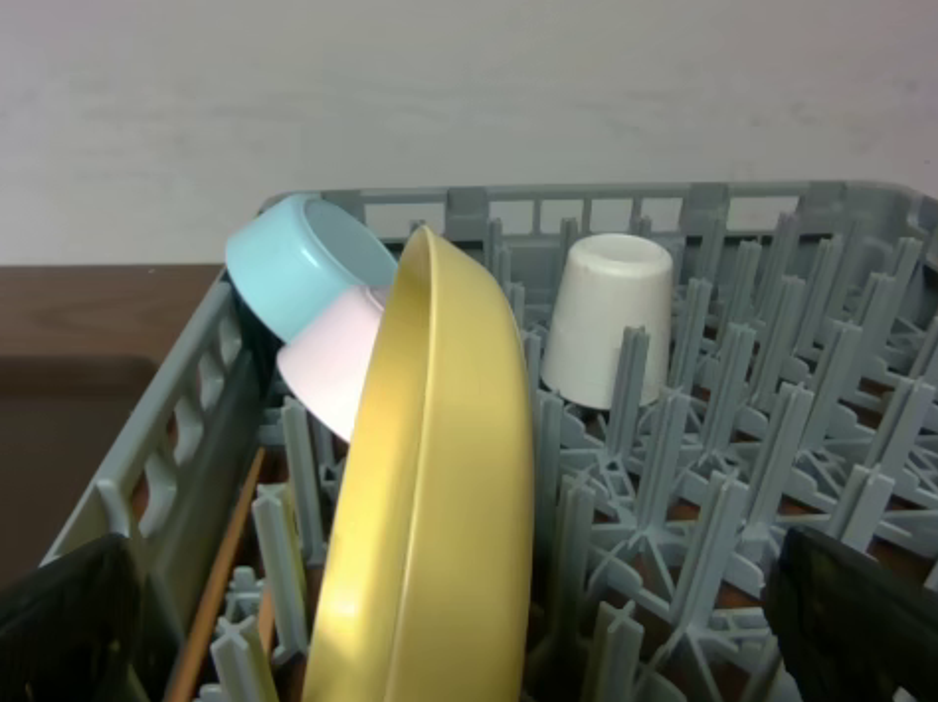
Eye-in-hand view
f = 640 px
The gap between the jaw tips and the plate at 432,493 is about 0.8 inches.
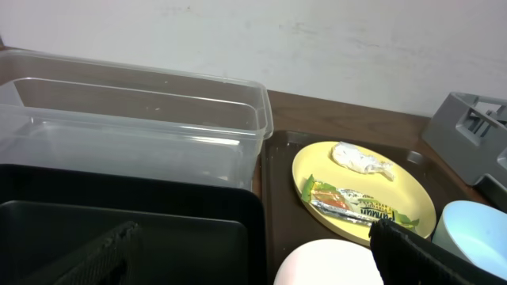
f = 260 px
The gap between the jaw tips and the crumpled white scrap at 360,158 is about 12.9 inches.
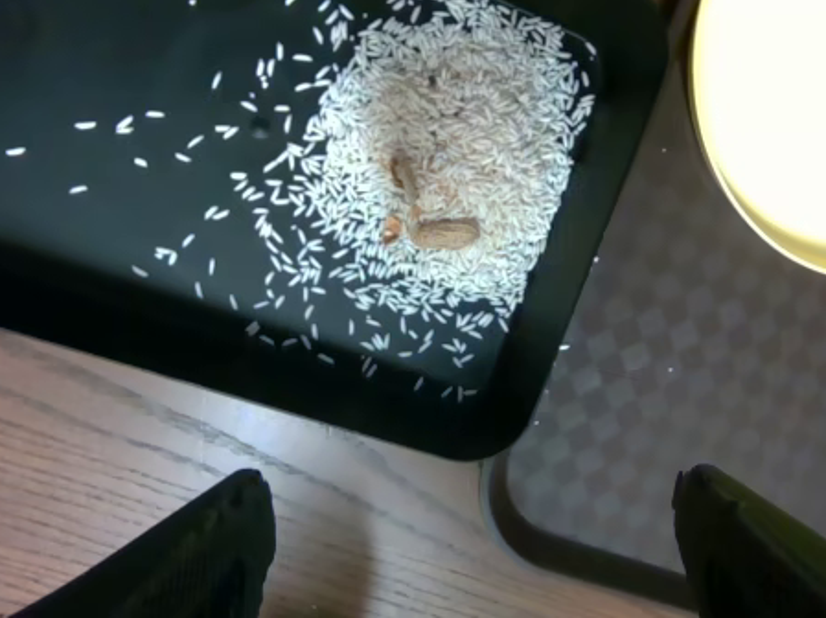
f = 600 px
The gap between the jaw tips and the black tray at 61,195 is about 8.5 inches.
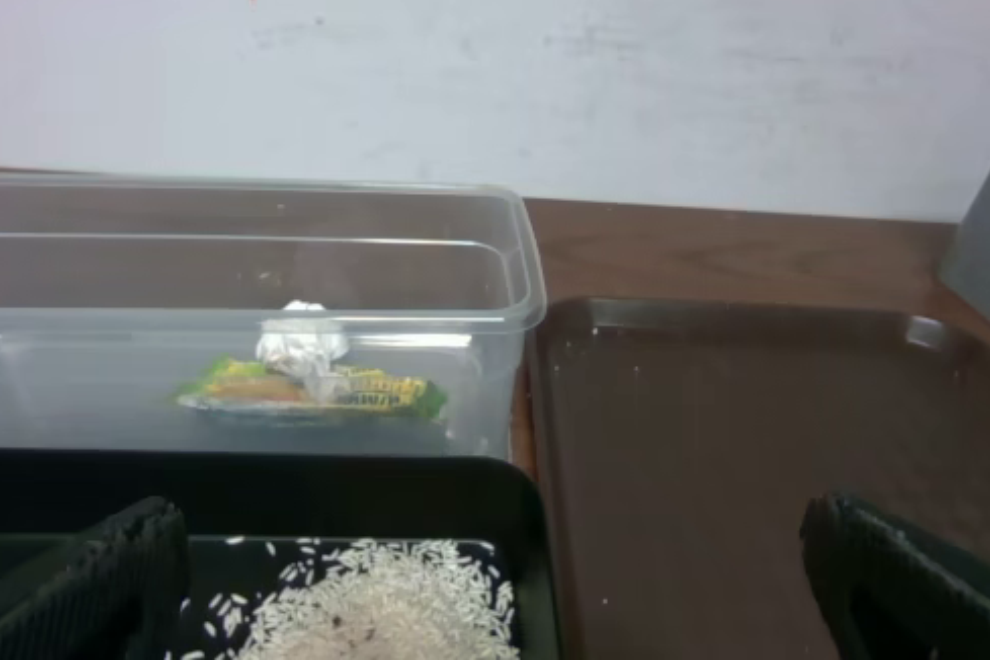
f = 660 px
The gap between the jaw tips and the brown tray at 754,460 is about 11.1 inches.
